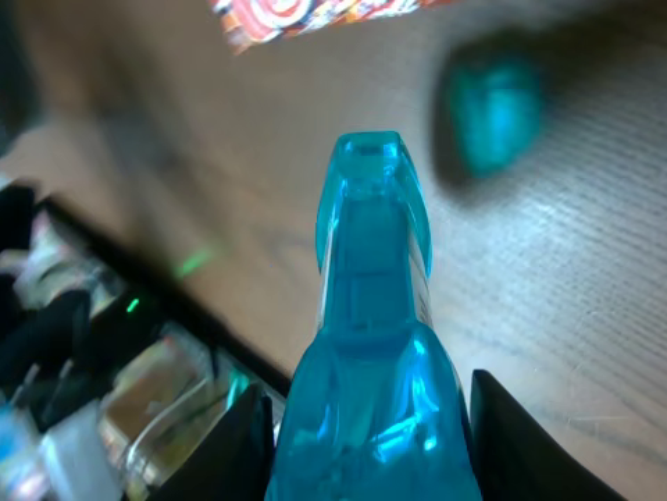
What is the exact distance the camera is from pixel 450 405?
0.08m

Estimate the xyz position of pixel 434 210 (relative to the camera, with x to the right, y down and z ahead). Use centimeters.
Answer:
(4.9, -1.9, 21.4)

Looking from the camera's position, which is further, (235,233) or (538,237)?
(235,233)

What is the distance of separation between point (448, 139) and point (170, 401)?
466 mm

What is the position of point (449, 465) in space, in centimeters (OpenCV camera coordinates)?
(1.9, 3.5, 7.3)

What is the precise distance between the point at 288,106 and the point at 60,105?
26.8cm

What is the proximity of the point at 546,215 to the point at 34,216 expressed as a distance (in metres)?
0.34

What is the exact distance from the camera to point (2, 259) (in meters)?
0.34

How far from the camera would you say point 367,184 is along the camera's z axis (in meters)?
0.14

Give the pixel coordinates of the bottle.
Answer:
[368, 320]

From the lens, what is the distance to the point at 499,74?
160mm

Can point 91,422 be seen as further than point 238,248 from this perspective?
Yes

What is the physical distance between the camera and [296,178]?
0.857 feet

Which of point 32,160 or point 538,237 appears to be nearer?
point 538,237

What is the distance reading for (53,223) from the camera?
546mm

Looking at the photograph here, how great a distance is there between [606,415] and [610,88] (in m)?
0.16

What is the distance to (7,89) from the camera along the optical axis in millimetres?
387

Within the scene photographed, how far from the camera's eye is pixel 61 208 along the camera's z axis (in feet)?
1.79
